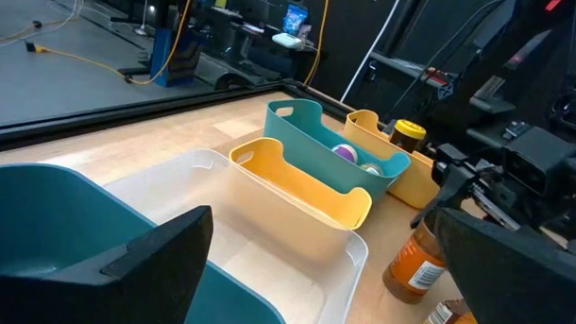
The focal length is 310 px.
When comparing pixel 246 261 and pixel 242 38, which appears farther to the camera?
pixel 242 38

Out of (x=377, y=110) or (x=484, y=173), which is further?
(x=377, y=110)

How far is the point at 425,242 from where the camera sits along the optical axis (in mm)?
297

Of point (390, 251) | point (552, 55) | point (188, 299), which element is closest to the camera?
point (188, 299)

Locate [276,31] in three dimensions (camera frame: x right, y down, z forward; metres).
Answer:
(-0.083, -0.911, 2.149)

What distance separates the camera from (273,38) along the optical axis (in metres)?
2.019

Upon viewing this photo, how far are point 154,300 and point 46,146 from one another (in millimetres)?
344

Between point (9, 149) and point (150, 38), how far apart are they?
12.643ft

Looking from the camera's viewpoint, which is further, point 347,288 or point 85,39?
point 85,39

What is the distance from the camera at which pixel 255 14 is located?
226.5cm

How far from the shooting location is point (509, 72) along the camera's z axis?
132.8 centimetres

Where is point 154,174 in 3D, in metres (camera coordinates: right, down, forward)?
(-0.118, 0.011, 0.269)

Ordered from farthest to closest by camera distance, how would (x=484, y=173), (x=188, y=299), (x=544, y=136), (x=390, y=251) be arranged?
(x=390, y=251) → (x=484, y=173) → (x=544, y=136) → (x=188, y=299)

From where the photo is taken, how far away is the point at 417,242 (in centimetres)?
30.5

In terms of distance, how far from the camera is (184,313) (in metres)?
0.088

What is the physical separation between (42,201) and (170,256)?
174mm

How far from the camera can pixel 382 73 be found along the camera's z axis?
1130 millimetres

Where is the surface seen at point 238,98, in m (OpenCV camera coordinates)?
(-0.104, -0.133, 0.644)

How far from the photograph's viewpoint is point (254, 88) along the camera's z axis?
69.5 centimetres

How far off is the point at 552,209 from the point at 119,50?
3.652 m

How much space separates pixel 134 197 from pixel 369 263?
0.843ft

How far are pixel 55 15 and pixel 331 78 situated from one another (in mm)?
3134

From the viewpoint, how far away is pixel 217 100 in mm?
589
